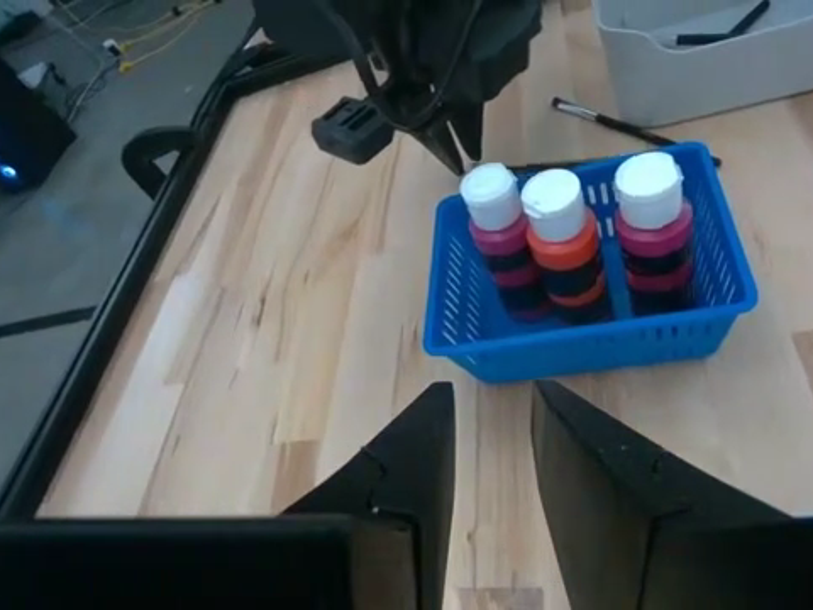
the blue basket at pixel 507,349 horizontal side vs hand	right
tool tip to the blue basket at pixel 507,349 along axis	14.5 cm
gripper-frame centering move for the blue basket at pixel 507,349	right: 1.7 cm, down: 5.2 cm
